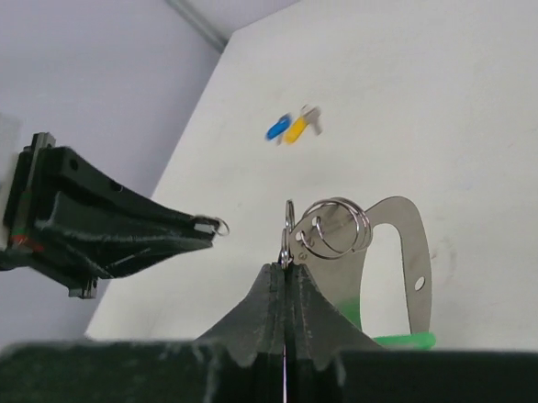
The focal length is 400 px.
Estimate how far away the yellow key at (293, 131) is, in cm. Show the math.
True span ≈ 4.2 cm
Edge pixels: (285, 141), (305, 119)
Span in pixels = √((305 − 285)² + (141 − 119)²) = 30 px
Distance from the camera = focal length × true span ÷ span in pixels = 400 × 4.2 ÷ 30 = 56.0 cm
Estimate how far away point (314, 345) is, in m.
0.07
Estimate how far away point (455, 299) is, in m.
0.32
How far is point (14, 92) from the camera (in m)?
0.66
